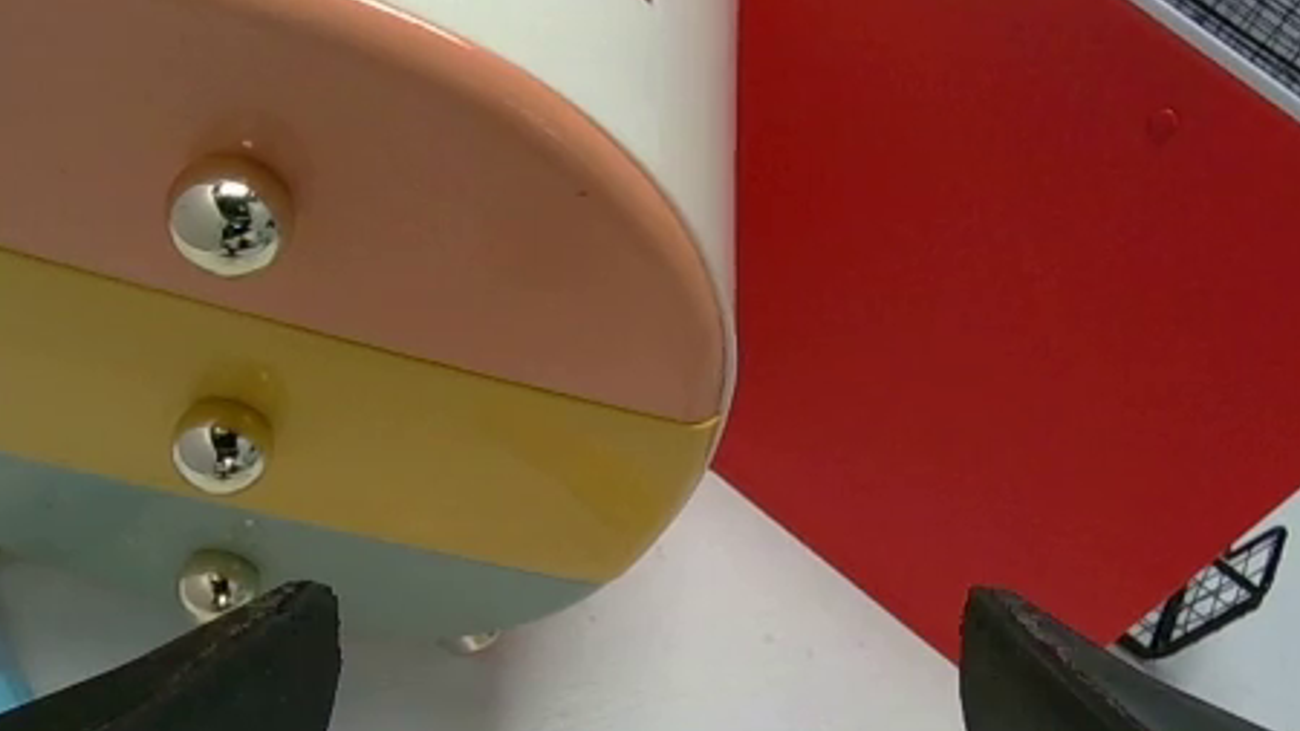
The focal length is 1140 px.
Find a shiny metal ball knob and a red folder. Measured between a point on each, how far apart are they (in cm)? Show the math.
Shiny metal ball knob: at (221, 582), depth ≈ 32.9 cm
Red folder: at (1081, 293), depth ≈ 37.2 cm
Offset in the image plane ≈ 28.1 cm
Depth offset = 37.2 - 32.9 = 4.3 cm
Distance = √(offset in the image plane² + depth offset²) = √(28.1² + 4.3²) = 28.4 cm
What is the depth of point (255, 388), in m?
0.26
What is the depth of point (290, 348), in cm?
25.1
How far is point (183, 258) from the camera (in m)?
0.23
